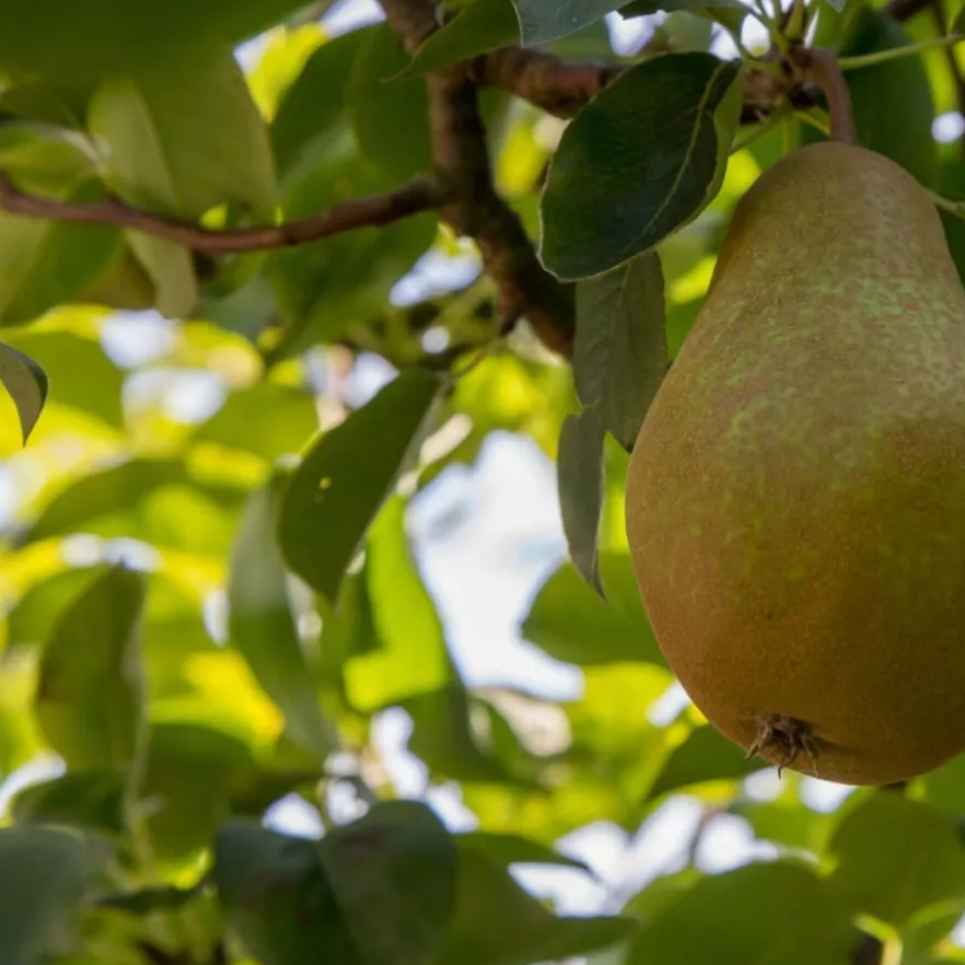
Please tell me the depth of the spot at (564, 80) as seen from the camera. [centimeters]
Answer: Approx. 46.2 centimeters
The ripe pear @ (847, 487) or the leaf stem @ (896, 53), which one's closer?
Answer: The ripe pear
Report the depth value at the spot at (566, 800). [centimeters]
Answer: Approx. 74.9 centimeters
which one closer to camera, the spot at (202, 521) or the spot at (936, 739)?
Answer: The spot at (936, 739)
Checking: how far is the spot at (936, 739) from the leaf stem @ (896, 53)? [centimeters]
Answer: Approx. 13.5 centimeters
